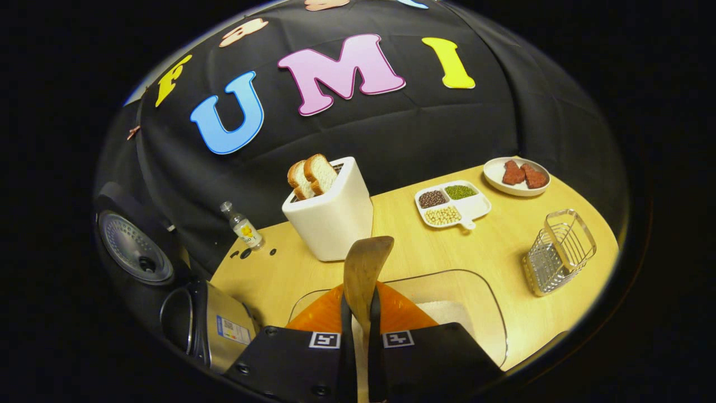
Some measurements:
[request] What's the distance to the spot at (x=230, y=132) from the camera position? Tell me briefly.
[reply] Roughly 0.438 metres.
[request] which is deeper the spot at (x=455, y=111) or the spot at (x=251, y=100)
Tell me briefly.
[reply] the spot at (x=455, y=111)
[request] what depth is the spot at (x=337, y=337) at
Tell me briefly.
[reply] I'd say 0.061 metres.
[request] depth from camera for the spot at (x=408, y=172)
Tell me briefly.
[reply] 0.619 metres from the camera.
[request] What's the depth to the spot at (x=396, y=88)? Tell me briefly.
[reply] 0.453 metres, roughly.
[request] Please determine how far apart the spot at (x=331, y=300) and the spot at (x=251, y=100) are. Tell me briefly.
[reply] The distance is about 0.637 metres.
[request] How far is the spot at (x=331, y=300) from where the picture was taken? Tell me briefly.
[reply] 0.103 metres.
